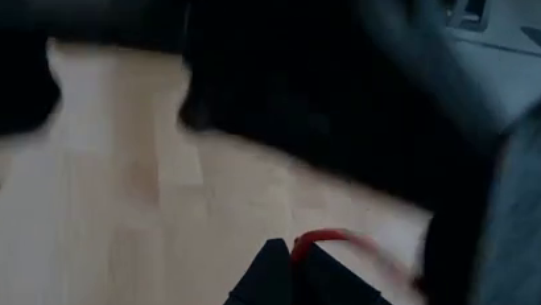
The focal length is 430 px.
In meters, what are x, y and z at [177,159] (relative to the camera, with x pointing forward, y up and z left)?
(0.430, -0.007, 0.095)

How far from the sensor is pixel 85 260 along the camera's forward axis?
31.9 centimetres

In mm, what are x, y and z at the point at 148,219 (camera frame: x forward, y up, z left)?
(366, -59, 107)

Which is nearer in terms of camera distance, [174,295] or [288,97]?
[288,97]

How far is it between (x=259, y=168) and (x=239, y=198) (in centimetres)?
5.3

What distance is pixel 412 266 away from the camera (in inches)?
16.77

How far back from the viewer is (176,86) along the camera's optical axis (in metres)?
0.517

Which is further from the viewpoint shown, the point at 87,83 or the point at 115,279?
the point at 87,83

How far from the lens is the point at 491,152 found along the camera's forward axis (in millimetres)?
86

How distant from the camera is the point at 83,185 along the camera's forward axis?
37.1 centimetres

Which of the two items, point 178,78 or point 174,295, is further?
point 178,78

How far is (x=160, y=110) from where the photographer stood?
0.475m

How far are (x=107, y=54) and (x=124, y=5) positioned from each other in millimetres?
480

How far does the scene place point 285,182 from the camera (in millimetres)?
455

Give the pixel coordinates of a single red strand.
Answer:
(327,234)

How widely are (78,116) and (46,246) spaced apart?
0.156 m

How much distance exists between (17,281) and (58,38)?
0.282m

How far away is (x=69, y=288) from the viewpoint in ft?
0.985
